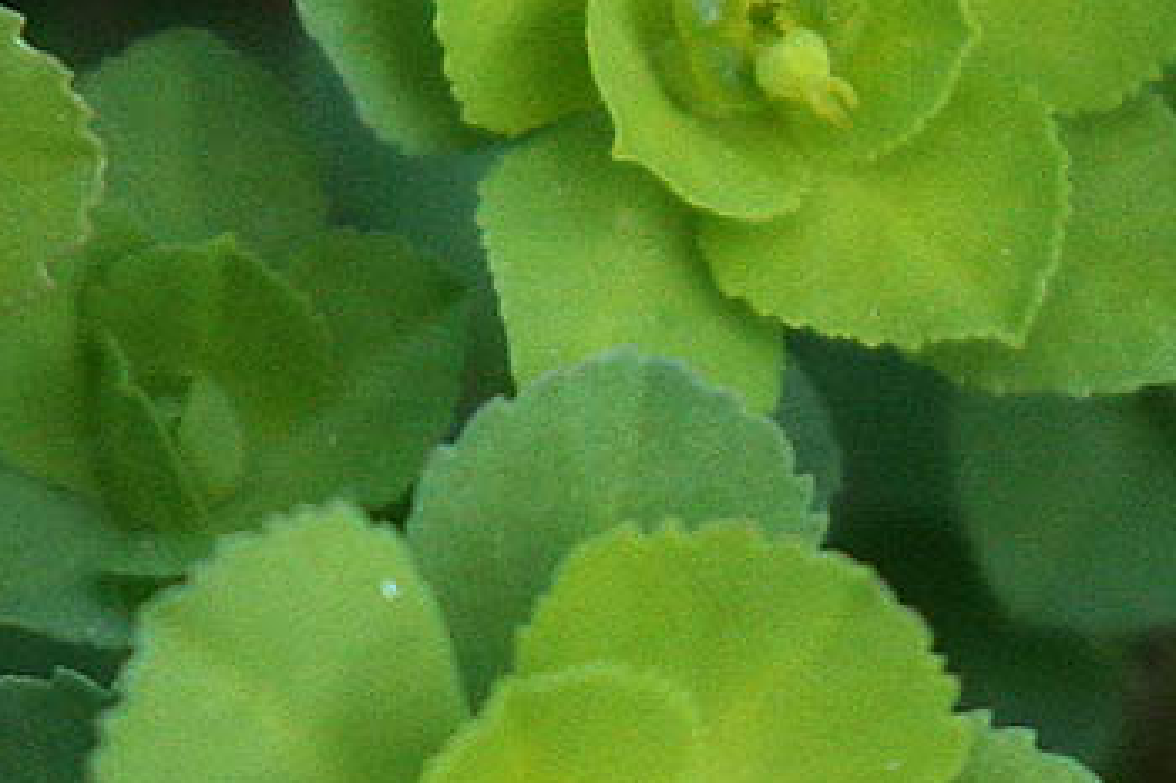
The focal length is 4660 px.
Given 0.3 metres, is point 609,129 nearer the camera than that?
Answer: Yep.
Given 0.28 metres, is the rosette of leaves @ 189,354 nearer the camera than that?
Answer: Yep.
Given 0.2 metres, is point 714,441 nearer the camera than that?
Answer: Yep.
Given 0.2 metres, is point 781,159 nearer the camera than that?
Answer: Yep.
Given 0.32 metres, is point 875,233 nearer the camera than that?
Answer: Yep.
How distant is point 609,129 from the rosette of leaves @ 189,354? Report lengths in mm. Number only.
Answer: 15
